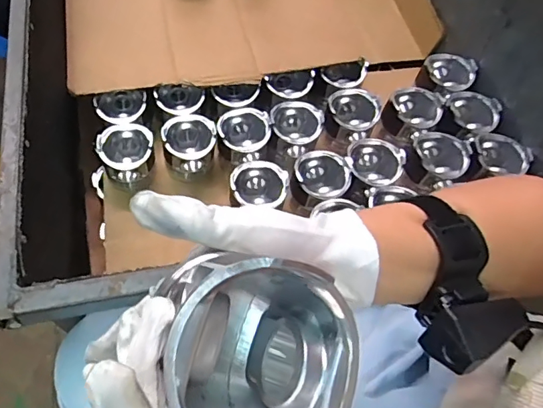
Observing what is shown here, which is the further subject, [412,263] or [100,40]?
[100,40]

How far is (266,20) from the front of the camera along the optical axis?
89.6 cm

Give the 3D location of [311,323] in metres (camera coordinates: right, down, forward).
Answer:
(0.016, 0.052, 0.235)

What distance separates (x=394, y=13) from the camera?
1037 millimetres

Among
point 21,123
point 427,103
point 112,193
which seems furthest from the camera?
point 427,103

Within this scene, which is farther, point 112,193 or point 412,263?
point 112,193

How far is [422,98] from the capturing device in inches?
33.14

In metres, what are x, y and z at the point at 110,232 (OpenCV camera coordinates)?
(-0.249, 0.040, 0.719)

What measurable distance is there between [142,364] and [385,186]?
0.598 m

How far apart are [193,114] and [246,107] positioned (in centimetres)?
8.8

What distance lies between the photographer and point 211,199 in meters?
0.784

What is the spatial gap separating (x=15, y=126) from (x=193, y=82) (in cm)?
34.0

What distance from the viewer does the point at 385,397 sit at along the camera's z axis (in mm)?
440

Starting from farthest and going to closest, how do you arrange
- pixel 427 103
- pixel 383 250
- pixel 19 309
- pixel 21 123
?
pixel 427 103 > pixel 21 123 > pixel 19 309 > pixel 383 250

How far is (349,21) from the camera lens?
1019 mm

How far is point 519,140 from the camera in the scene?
823mm

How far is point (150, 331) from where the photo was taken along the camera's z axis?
0.674 feet

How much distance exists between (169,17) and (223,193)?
0.331 m

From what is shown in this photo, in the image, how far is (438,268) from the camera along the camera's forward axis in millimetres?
327

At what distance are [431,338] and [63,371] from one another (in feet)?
1.220

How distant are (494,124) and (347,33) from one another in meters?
0.348

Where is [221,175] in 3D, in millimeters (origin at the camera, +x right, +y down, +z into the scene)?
(-88, -51, 798)

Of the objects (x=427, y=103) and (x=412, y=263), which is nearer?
(x=412, y=263)
